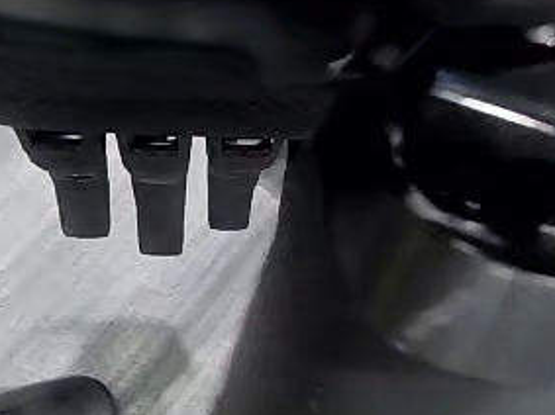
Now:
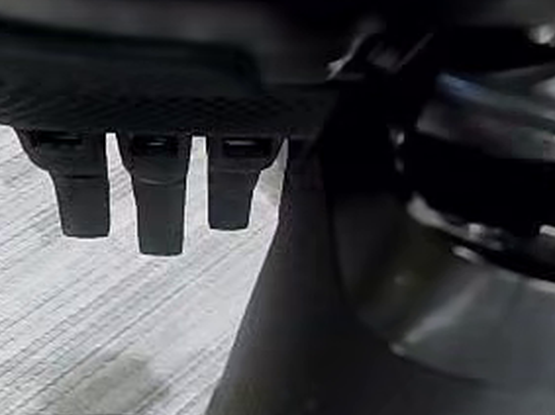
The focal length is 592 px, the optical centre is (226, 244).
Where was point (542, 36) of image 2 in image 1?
on the gripper
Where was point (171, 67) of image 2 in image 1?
on the gripper
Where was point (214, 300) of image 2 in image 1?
hidden
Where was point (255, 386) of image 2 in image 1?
on the gripper
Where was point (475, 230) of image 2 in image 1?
on the gripper
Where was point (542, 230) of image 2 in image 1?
on the gripper
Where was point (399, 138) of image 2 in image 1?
on the gripper
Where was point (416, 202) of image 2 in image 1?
on the gripper
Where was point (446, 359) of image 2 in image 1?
on the gripper
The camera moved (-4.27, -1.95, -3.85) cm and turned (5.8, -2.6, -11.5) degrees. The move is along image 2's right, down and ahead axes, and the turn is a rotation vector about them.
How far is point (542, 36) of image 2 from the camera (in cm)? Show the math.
Same point in image 1: it moves with the camera, so can't triangulate
Depth ≈ 5.7 cm
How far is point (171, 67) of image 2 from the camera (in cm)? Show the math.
Same point in image 1: it moves with the camera, so can't triangulate
Depth ≈ 6.3 cm
